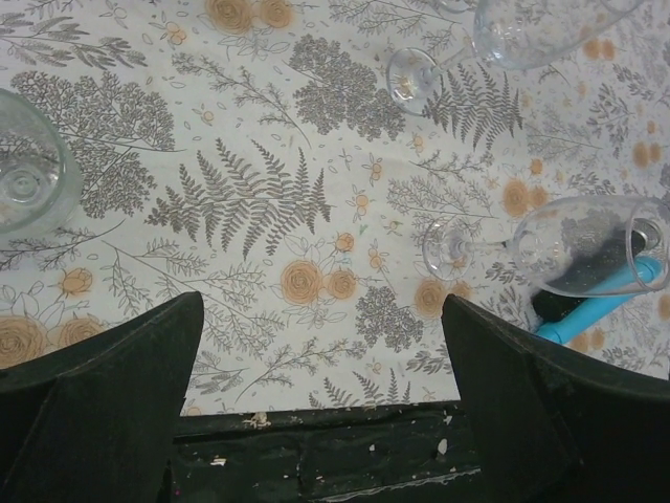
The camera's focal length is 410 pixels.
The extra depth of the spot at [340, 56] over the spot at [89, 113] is 3.5 inches.
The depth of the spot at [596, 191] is 21.9 inches.
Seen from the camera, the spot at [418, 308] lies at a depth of 16.7 inches.
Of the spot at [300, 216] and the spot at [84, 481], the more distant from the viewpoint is the spot at [300, 216].
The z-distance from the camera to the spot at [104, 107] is 11.8 inches.
